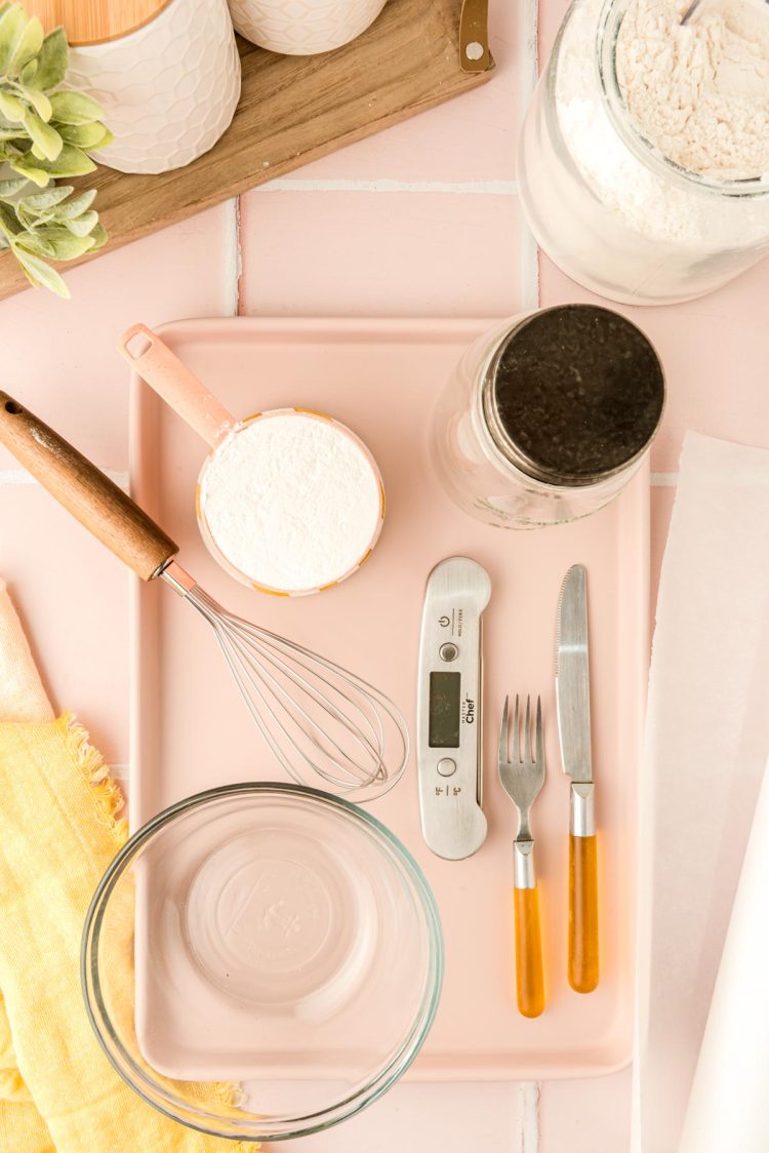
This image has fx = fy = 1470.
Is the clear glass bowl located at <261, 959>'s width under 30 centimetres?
yes

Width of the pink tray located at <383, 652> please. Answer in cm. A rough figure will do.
around 29 centimetres

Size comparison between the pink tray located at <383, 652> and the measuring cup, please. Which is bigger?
the pink tray

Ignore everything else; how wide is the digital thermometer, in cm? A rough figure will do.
around 3 centimetres

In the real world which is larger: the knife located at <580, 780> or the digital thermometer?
the knife

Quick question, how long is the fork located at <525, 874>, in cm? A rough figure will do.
around 16 centimetres

